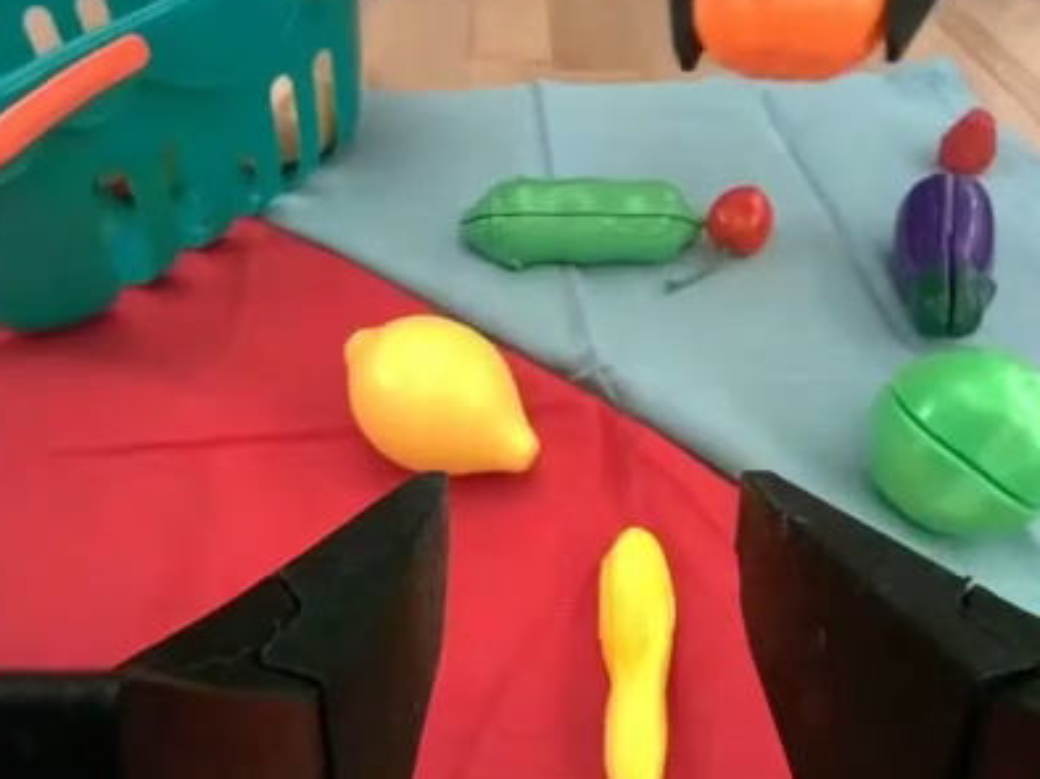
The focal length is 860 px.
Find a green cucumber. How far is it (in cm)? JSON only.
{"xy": [587, 220], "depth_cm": 30.7}
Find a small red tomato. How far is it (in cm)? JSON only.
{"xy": [740, 215], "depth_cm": 31.6}
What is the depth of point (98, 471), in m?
0.244
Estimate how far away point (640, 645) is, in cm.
19.1
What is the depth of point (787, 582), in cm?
8.8
